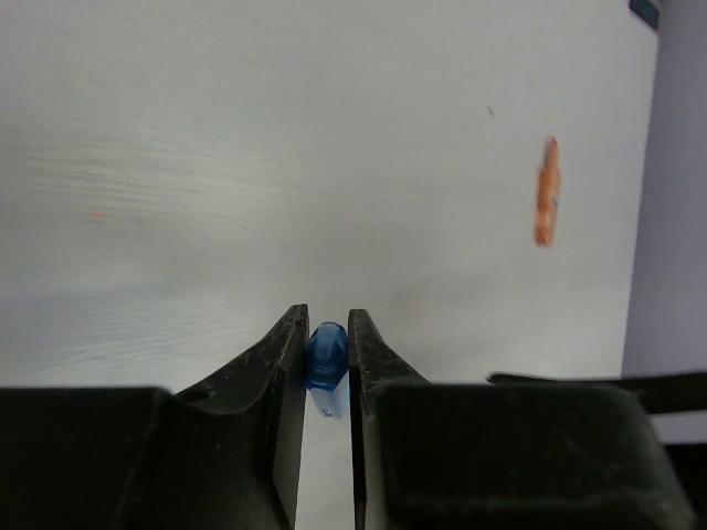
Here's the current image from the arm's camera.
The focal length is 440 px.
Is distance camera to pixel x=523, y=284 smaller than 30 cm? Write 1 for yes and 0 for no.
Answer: 0
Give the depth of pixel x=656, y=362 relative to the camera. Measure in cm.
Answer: 69
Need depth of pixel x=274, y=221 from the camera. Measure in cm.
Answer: 29
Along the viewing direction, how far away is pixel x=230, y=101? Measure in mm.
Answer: 260
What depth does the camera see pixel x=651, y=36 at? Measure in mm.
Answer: 613
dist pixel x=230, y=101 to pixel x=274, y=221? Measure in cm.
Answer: 8
